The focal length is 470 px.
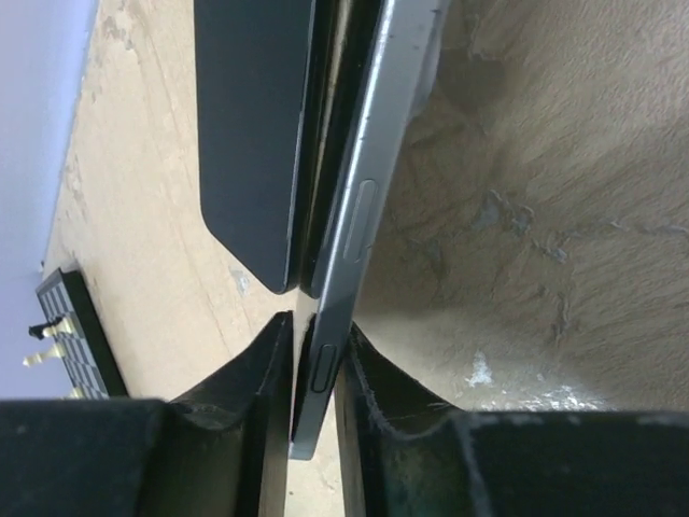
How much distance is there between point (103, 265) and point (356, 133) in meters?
0.420

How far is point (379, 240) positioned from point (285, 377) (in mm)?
63

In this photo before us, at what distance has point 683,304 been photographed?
9.7 cm

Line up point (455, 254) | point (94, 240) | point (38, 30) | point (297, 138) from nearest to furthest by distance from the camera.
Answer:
point (455, 254) < point (297, 138) < point (38, 30) < point (94, 240)

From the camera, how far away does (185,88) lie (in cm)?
21.4

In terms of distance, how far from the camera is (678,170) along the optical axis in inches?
3.56

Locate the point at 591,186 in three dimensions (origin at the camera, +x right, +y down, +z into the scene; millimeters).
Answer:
(52, -15, 102)

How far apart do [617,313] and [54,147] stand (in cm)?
48.9

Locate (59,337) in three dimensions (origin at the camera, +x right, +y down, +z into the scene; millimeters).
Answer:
(-438, 122, 686)

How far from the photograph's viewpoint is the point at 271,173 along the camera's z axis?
17.2 cm

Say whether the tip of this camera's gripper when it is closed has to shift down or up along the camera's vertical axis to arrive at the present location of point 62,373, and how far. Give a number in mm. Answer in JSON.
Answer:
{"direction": "down", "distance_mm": 191}

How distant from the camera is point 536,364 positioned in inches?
4.93

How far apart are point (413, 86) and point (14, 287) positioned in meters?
1.005

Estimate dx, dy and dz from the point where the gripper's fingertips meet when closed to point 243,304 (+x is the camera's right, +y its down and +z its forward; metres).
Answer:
(-0.041, -0.005, 0.091)

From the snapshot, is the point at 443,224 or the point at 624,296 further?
the point at 443,224

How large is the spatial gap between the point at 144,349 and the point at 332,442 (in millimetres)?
262

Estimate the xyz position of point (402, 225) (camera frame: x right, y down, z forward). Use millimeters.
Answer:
(17, -10, 144)

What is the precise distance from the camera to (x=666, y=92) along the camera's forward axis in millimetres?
88

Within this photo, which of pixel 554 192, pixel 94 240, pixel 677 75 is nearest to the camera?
pixel 677 75

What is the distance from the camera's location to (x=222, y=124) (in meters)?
0.186

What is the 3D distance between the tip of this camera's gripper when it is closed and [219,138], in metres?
0.098

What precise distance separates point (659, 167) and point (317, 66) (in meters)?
0.092

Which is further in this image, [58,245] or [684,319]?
[58,245]

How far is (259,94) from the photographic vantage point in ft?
0.534

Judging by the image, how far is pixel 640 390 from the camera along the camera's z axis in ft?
0.355

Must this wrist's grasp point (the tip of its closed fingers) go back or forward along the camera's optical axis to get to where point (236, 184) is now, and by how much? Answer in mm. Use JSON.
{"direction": "forward", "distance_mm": 45}
